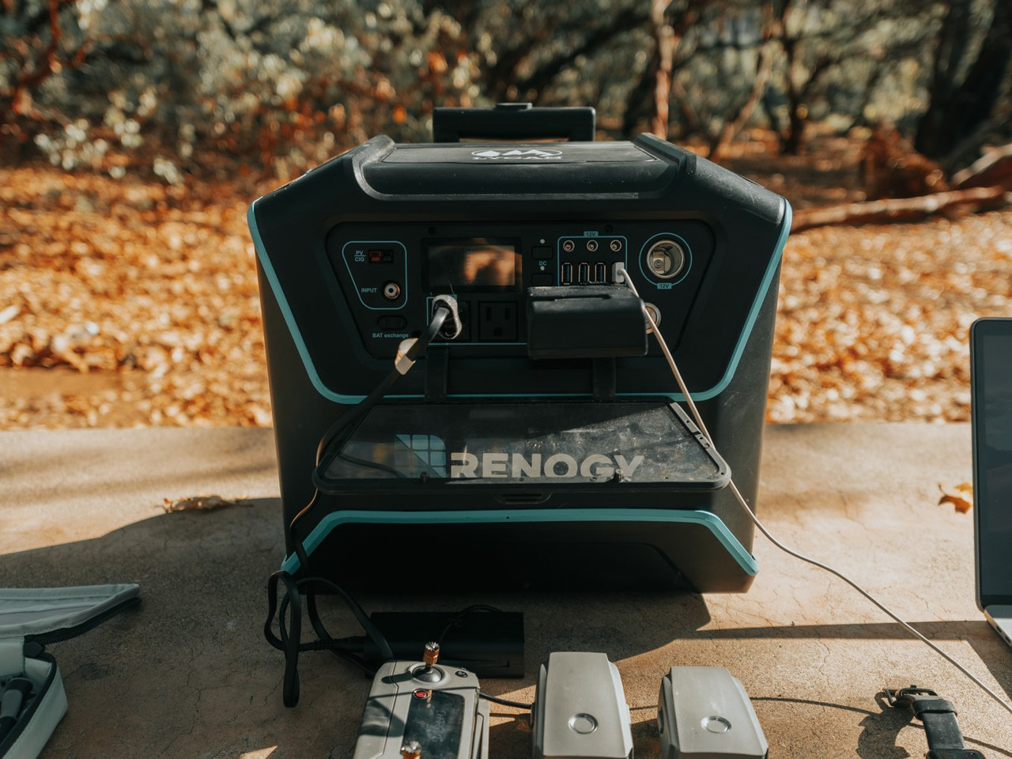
### Depth to the portable power station located at <519, 355>, please. Answer in meters. Tell me briefly.
About 0.941 m from the camera.

### Depth to the control panel located at <509, 272>, please. Answer in meters. Tell me briefly.
About 0.939 m from the camera.

### Depth to the black battery pack located at <455, 639>, please. Answer in meters. Tell me briefly.
About 0.941 m from the camera.

### Depth to the black cable located at <306, 585>, please. Answer in meters. Tell me briefly.
About 0.978 m from the camera.

### The portable power station located at <519, 355>: how wide (meters)? Tell me briefly.
Probably around 0.381 m.

### how long is the thing, the control panel located at <509, 272>
Answer in meters. Tell me briefly.
That's around 0.286 m.

